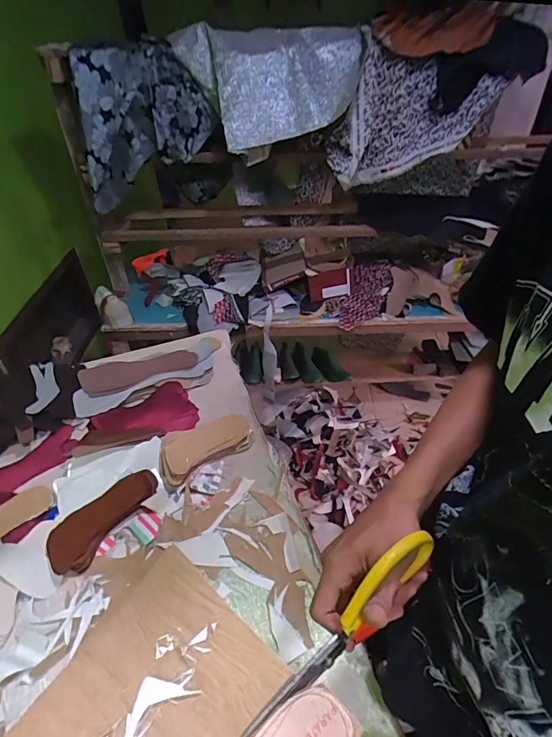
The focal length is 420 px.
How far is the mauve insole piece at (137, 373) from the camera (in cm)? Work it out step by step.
Endpoints: (80, 385), (198, 356)
True size ≈ 27.9 cm
Apparent size = √((198 - 80)² + (385 - 356)²) = 122 px
Distance from the camera = focal length × true size / apparent size = 420 × 27.9 / 122 = 96.0 cm
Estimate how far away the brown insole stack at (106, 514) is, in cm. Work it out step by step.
Endpoints: (147, 469), (54, 573)
True size ≈ 23.7 cm
Apparent size = √((147 - 54)² + (573 - 469)²) = 140 px
Distance from the camera = focal length × true size / apparent size = 420 × 23.7 / 140 = 71.1 cm
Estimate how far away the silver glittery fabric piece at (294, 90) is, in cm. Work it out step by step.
Endpoints: (213, 66), (360, 66)
True size ≈ 33.8 cm
Apparent size = 360 - 213 = 147 px
Distance from the camera = focal length × true size / apparent size = 420 × 33.8 / 147 = 96.6 cm
